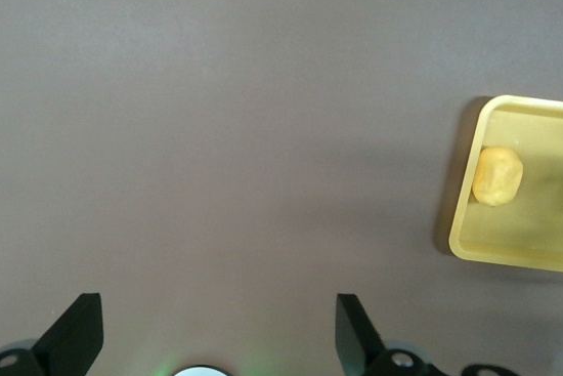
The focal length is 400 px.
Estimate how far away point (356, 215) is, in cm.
64.0
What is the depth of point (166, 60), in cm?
61.1
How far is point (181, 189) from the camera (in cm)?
64.8
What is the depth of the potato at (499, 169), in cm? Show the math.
Real size ≈ 8.6 cm
Edges: (491, 204), (505, 148)
Size in the image = sqrt((505 - 491)^2 + (204 - 148)^2) = 58 px
Depth = focal length * real size / size in the image = 400 * 8.6 / 58 = 59.3 cm
